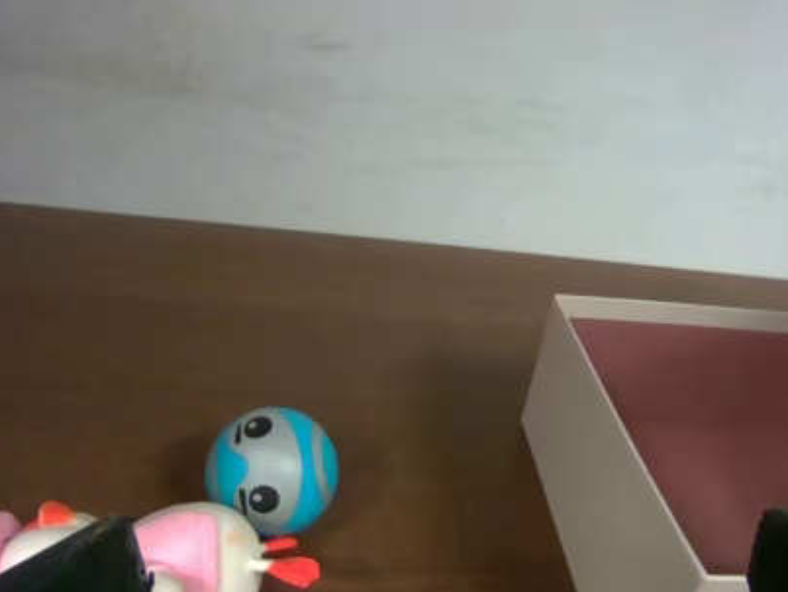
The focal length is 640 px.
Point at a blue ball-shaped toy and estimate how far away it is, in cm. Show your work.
Position in the image: (271, 473)
Edges: (222, 432), (327, 505)
Apparent size = sqrt((327 - 222)**2 + (505 - 432)**2) = 128 px
True size ~ 5.6 cm
Depth = focal length * true size / apparent size = 640 * 5.6 / 128 = 28.0 cm
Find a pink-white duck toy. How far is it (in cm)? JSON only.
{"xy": [202, 547], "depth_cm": 23.4}
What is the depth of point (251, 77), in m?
0.541
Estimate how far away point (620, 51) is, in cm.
56.2
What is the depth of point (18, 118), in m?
0.537
